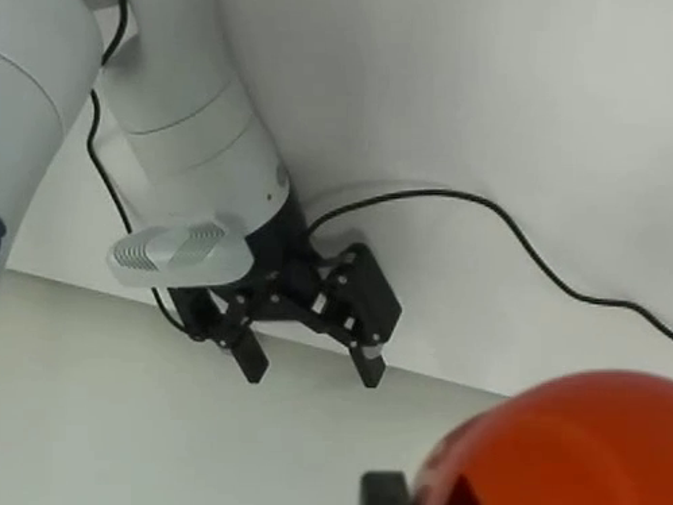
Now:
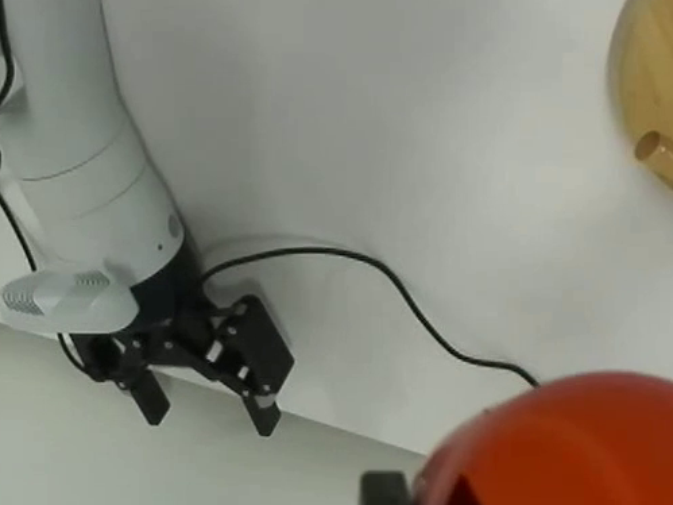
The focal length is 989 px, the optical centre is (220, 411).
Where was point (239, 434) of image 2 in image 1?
[342, 388]
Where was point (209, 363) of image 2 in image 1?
[316, 315]
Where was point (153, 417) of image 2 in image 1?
[252, 376]
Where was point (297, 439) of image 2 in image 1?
[399, 393]
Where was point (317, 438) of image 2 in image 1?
[419, 390]
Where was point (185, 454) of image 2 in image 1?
[288, 412]
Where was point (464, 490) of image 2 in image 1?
on the gripper
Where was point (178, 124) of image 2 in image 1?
[284, 72]
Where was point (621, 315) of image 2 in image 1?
out of view
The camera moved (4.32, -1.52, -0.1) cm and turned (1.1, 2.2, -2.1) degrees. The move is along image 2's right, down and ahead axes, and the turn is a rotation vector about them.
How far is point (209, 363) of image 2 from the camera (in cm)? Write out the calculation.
In image 1: (316, 315)
Lens distortion: small
With the camera's turn undone = (316, 315) rotated by (-1.1, -2.2, 2.1) degrees = (281, 337)
Shift in x = 281 - 209 = 72 px
Pixels from centre = 281 - 220 = 61 px
Depth = (focal length * move right - pixels from centre * move ahead) / shift = (989 * 4.32 - 61 * (-0.1)) / 72 = (4272.48 - (-6.1)) / 72 = 4278.58 / 72 = 59.4 cm
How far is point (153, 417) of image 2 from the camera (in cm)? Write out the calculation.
In image 1: (252, 376)
Lens distortion: small
With the camera's turn undone = (252, 376) rotated by (-1.1, -2.2, 2.1) degrees = (215, 396)
Shift in x = 215 - 153 = 62 px
Pixels from centre = 215 - 220 = -5 px
Depth = (focal length * move right - pixels from centre * move ahead) / shift = (989 * 4.32 - (-5) * (-0.1)) / 62 = (4272.48 - 0.5) / 62 = 4271.98 / 62 = 68.9 cm
